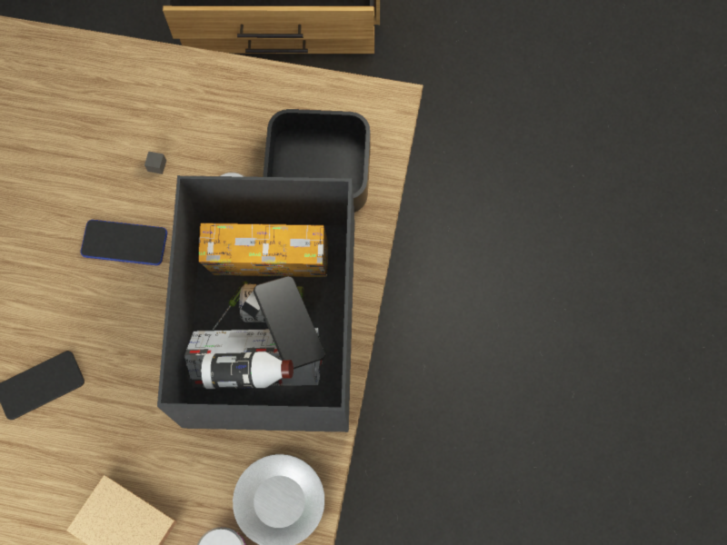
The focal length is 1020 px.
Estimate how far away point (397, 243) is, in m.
2.570
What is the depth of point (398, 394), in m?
2.453
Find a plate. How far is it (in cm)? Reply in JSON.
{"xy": [278, 500], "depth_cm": 178.5}
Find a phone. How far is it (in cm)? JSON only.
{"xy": [40, 385], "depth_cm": 185.0}
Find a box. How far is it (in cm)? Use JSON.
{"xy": [120, 518], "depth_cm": 175.6}
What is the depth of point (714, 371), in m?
2.459
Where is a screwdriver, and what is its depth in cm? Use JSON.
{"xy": [233, 302], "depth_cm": 188.5}
